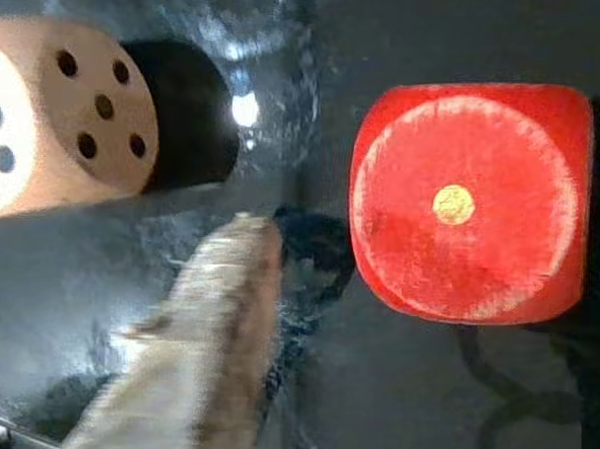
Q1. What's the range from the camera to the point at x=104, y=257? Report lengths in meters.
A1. 0.240 metres, roughly.

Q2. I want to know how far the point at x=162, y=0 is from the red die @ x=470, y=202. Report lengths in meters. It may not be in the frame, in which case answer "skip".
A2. Looks like 0.135 metres.

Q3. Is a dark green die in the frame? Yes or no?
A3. no

